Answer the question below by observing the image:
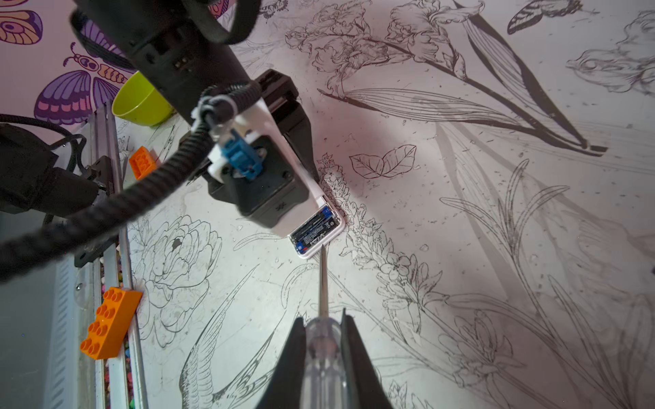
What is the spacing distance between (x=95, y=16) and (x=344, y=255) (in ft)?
0.705

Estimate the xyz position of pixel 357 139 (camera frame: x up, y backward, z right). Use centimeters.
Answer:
(6.1, -25.3, 3.8)

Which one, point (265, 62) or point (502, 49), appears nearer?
point (502, 49)

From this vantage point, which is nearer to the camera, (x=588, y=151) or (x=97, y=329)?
(x=588, y=151)

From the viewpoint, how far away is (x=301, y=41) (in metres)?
0.365

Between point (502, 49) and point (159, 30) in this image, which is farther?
point (502, 49)

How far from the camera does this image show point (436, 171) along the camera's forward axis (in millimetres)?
208

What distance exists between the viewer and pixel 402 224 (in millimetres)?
201

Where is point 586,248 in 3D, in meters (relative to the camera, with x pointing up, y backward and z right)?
(-0.031, -0.153, 0.176)

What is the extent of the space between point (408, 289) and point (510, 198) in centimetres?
10.4

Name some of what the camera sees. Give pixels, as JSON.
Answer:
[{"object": "blue connector", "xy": [241, 159]}]

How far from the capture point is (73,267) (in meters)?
0.342

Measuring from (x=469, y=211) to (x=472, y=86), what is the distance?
12.5 centimetres

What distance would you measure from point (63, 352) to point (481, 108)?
1.753 ft

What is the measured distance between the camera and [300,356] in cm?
6.6

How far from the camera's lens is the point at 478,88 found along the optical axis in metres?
0.226

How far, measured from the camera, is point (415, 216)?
0.655 ft

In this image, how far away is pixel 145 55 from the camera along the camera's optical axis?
132mm
